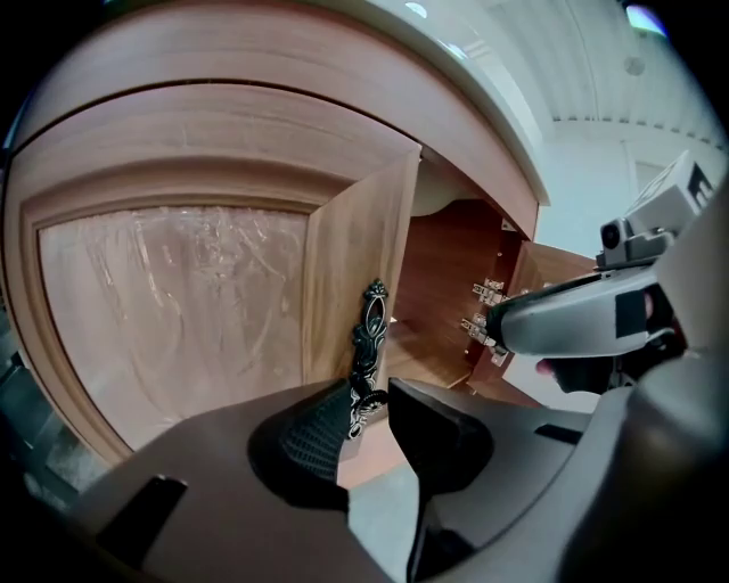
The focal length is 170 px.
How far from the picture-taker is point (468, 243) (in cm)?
32.3

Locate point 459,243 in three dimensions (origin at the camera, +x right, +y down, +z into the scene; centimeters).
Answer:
(20.3, -10.9, 34.0)

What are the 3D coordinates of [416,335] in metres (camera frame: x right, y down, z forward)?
(0.125, 0.106, 0.414)

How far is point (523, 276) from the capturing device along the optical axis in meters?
0.229

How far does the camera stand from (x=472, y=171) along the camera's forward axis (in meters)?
0.104

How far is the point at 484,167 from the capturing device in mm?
109

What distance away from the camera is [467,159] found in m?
0.099

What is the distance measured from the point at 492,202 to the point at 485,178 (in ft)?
0.097

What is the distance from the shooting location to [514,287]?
0.246 meters

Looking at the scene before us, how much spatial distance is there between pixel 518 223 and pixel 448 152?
0.481 ft

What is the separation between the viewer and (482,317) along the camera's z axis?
0.990 ft

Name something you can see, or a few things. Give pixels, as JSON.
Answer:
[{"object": "dark ornate handle", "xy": [373, 326]}]

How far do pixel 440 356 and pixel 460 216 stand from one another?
1.026ft

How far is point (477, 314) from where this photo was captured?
1.015ft
